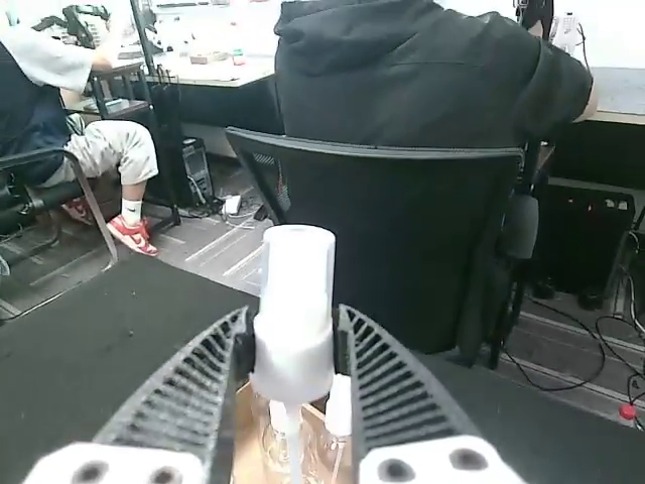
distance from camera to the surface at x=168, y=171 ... 7.0 feet
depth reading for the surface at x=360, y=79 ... 2.1 feet
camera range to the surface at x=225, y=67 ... 6.5 feet
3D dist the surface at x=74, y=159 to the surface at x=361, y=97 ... 4.4 feet
